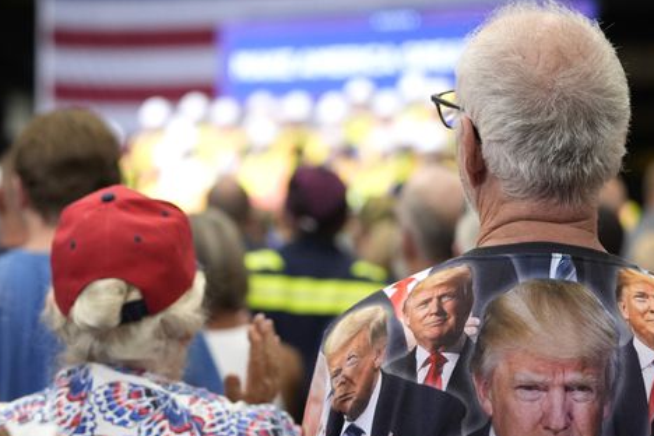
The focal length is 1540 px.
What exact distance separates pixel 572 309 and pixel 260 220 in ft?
19.3

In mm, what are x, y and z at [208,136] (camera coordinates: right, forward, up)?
(-774, 10073, 536)

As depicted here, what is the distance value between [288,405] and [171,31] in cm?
775

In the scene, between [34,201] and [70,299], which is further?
[34,201]

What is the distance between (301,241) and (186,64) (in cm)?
654

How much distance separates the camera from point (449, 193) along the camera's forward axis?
4939 millimetres

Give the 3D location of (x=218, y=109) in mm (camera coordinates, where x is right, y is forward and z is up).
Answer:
(-724, 10271, 724)

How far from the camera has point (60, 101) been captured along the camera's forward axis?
11977mm

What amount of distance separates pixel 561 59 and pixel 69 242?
97cm

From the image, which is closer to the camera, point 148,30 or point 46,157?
point 46,157

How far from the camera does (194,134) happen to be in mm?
10065

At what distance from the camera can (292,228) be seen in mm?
5843

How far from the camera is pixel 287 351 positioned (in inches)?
188

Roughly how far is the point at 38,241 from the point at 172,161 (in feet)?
20.1

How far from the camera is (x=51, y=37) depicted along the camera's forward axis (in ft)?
39.7

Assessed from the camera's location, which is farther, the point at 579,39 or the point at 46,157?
the point at 46,157

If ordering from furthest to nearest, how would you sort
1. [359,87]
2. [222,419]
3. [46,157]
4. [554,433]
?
1. [359,87]
2. [46,157]
3. [222,419]
4. [554,433]

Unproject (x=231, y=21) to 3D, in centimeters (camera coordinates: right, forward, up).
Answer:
(-71, 1143, 146)

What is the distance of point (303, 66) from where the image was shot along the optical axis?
10.9 meters

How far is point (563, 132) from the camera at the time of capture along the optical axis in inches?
85.7

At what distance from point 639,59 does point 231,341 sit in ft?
89.6

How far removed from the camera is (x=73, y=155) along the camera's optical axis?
144 inches

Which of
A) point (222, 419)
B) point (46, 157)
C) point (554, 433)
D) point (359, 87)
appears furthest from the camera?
point (359, 87)
